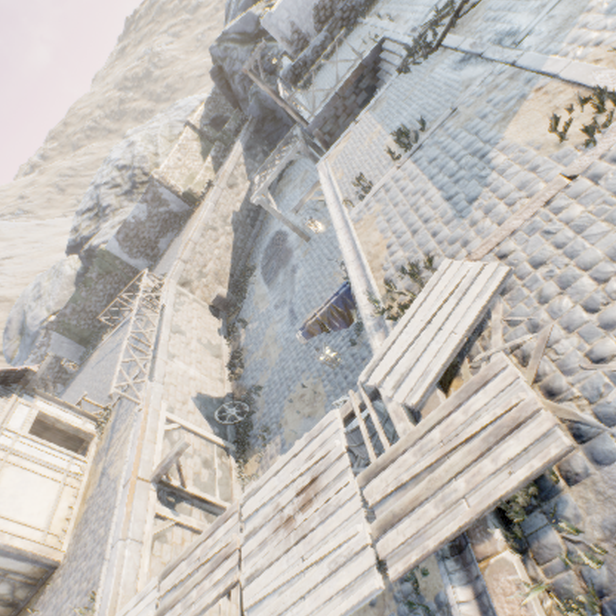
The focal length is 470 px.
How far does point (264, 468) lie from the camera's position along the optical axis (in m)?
13.6

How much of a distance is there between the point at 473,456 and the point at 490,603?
1129 millimetres

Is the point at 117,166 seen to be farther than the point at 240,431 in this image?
Yes

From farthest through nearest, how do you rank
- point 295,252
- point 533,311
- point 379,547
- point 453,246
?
point 295,252 → point 453,246 → point 533,311 → point 379,547

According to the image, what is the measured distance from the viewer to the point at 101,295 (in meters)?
31.6

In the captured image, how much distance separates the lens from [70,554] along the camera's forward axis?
1227cm

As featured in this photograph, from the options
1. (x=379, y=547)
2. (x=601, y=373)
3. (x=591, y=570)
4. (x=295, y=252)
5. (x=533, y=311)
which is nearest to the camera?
(x=591, y=570)

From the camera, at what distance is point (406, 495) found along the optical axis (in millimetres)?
4548

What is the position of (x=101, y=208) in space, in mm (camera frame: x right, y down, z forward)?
(-16228, -7806, 37345)

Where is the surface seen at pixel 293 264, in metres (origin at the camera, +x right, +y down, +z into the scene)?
(-0.63, -1.89, 20.82)

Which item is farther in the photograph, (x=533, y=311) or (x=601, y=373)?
(x=533, y=311)

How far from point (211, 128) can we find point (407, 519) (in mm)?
34163

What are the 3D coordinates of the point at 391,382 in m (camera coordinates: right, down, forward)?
(1.00, 0.90, 5.68)

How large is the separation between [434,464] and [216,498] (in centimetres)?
948

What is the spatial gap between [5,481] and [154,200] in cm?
2029

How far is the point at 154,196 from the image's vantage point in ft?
97.3

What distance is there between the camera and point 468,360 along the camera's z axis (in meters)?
5.29

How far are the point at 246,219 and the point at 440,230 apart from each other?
22.2 metres

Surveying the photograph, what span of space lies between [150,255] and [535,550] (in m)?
30.5

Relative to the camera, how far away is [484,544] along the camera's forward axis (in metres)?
3.82

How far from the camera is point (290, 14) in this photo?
22247mm

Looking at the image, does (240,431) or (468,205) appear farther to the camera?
(240,431)

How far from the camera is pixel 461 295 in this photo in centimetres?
577
